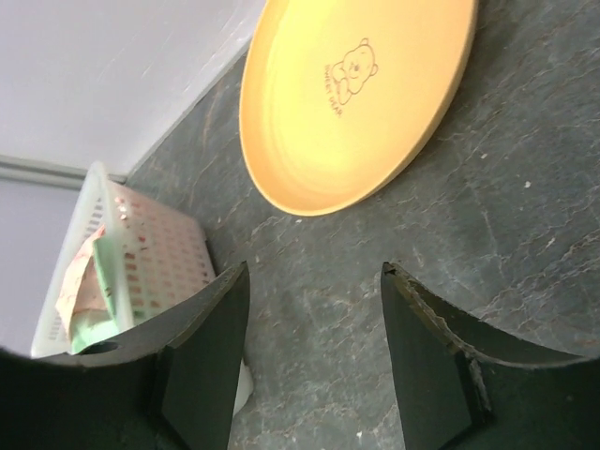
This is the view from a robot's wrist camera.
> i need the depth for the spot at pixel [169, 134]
0.533 m.
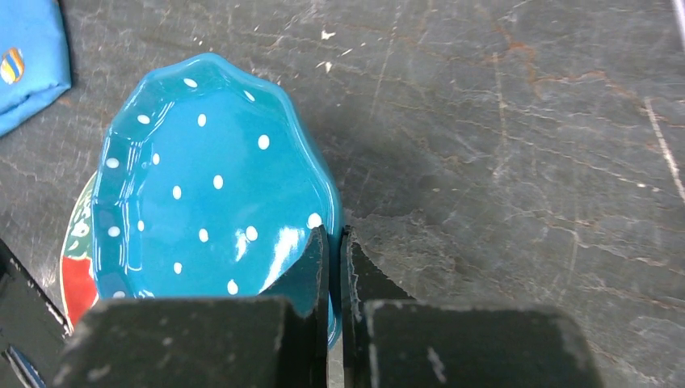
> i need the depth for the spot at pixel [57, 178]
0.348 m.
